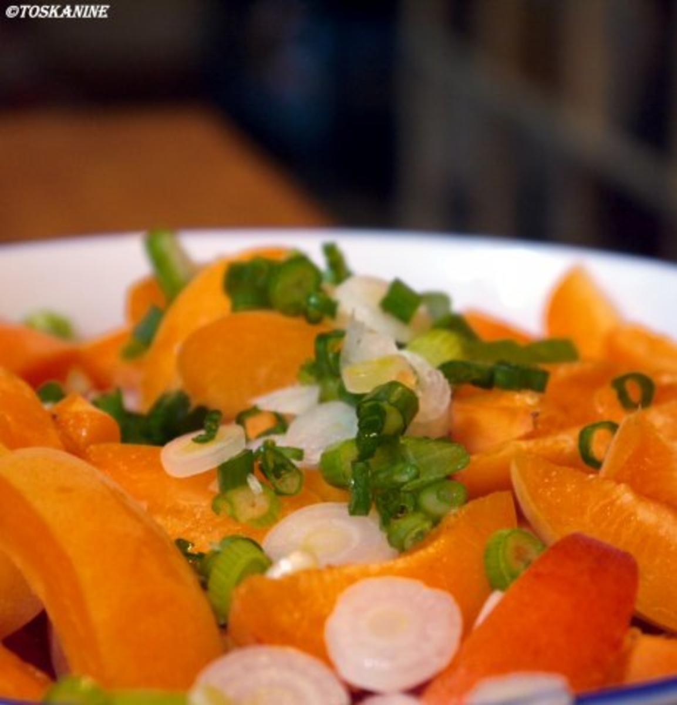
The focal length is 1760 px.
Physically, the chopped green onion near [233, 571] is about 1.1 centimetres in length.
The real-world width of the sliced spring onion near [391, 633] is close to 1.8 centimetres.
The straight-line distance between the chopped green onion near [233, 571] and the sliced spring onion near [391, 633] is 2.6 centimetres.
